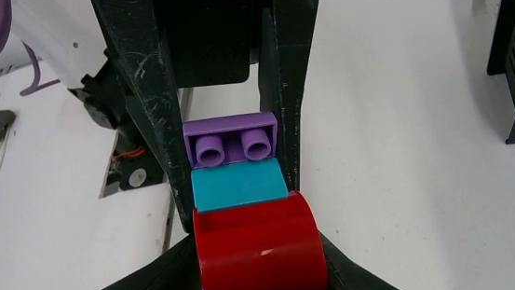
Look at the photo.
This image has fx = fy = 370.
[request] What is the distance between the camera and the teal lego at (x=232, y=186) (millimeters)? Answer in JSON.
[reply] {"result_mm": 121}
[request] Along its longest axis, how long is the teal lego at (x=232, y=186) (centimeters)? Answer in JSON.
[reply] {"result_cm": 3}
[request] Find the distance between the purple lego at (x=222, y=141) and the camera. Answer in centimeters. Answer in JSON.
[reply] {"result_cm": 13}
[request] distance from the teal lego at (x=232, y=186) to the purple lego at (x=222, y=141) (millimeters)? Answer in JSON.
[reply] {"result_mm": 17}
